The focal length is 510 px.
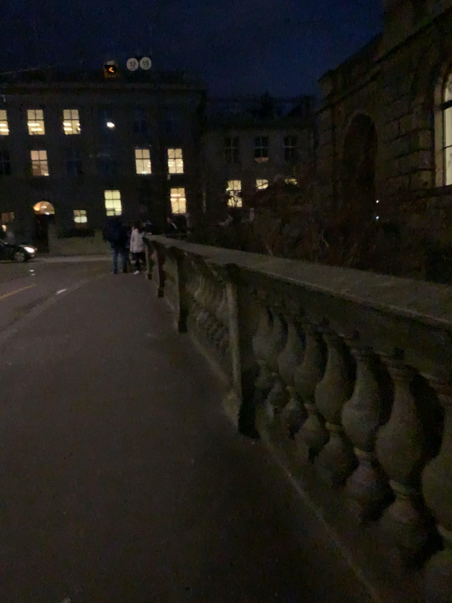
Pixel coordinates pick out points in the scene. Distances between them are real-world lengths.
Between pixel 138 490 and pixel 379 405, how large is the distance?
1306 mm

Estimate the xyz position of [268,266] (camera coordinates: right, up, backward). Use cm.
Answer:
(20, 13, -236)

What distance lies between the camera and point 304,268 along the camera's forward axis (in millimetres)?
2076

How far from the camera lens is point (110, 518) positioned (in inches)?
88.5

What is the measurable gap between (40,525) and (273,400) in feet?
4.31

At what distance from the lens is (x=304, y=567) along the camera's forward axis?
1.83 metres

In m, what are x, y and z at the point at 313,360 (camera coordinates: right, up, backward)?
(0.41, -0.30, -2.33)

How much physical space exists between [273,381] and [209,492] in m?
0.72

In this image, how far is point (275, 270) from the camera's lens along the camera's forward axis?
2211 millimetres

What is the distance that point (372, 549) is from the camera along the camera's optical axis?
1711 millimetres

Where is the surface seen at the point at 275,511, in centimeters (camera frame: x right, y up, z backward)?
(22, -94, -220)

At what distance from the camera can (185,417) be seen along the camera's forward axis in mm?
3363

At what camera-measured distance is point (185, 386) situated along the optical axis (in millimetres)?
3998

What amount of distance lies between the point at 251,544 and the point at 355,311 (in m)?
1.03

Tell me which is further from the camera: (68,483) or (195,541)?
(68,483)

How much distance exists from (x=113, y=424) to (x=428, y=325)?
101 inches

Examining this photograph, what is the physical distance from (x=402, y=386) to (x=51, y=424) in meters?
2.56

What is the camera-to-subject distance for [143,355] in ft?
16.3

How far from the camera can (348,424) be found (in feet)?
6.44
